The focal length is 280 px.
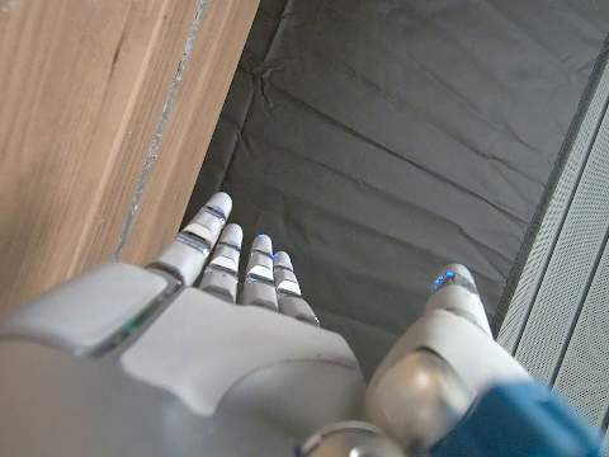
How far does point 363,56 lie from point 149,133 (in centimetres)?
50.7

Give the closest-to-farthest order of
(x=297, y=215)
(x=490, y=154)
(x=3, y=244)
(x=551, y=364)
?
(x=3, y=244)
(x=297, y=215)
(x=490, y=154)
(x=551, y=364)

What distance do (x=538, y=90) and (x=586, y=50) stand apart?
164mm

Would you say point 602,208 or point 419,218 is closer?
point 419,218

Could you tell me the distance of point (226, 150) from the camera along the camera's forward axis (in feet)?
1.985

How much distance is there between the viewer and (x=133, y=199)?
1.110ft

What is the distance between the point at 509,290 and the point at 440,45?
1.923ft

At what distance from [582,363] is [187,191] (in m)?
1.544

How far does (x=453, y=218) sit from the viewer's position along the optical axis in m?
0.693

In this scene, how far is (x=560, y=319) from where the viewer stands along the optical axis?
4.034 ft

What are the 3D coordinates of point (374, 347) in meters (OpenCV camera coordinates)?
(0.170, 0.266, 0.675)

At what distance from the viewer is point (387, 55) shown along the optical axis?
645 millimetres

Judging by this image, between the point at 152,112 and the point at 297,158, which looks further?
the point at 297,158

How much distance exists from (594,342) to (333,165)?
129.2 cm

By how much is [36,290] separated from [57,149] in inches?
4.23

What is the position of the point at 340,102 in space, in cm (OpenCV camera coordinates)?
(8.0, -25.8, 63.6)

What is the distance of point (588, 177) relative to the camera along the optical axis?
134.6 centimetres

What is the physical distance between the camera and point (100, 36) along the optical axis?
201 mm

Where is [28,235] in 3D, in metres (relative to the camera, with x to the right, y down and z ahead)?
(-0.188, 0.005, 0.197)

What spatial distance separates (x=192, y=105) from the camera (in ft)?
1.385

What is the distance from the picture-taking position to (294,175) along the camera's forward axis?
0.629 m

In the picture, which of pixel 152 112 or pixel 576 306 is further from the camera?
pixel 576 306

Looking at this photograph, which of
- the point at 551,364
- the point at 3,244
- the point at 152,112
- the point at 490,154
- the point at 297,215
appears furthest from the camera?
the point at 551,364
